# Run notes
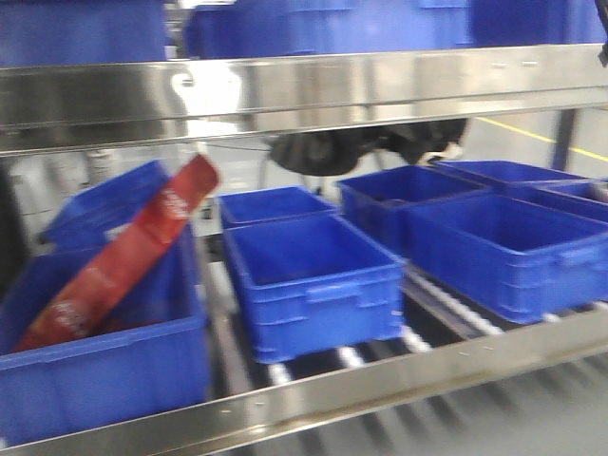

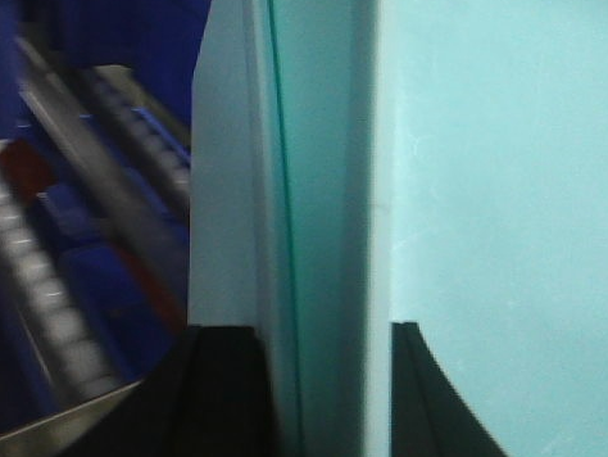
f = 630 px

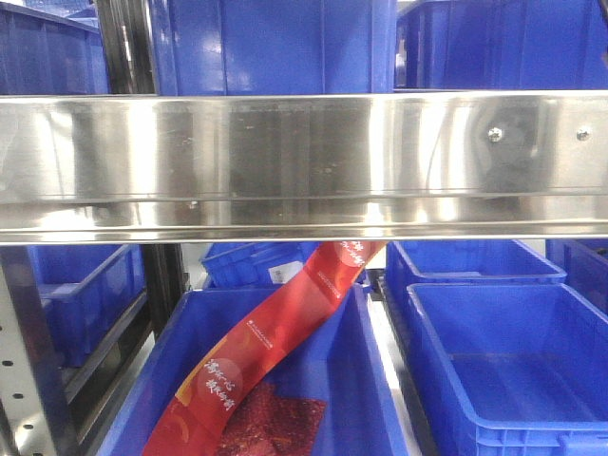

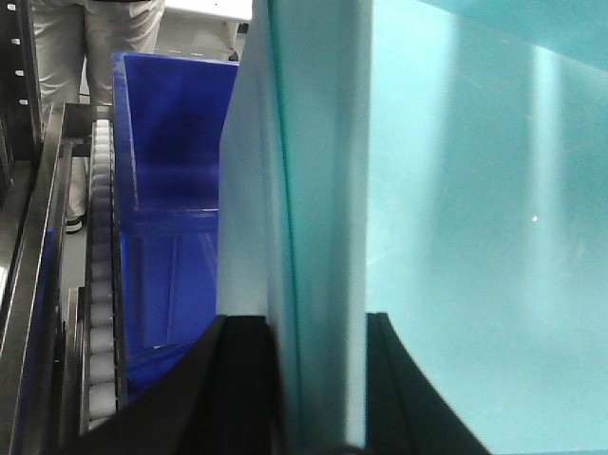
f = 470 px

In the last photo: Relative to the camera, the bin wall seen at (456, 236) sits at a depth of 223mm.
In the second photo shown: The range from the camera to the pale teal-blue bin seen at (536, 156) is 221mm.
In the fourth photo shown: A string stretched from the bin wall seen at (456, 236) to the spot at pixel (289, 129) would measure 138mm.
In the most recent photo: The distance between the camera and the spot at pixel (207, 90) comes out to 772mm.
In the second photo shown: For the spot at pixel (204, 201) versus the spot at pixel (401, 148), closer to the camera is the spot at pixel (401, 148).
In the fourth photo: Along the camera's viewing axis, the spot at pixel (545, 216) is 236mm out.
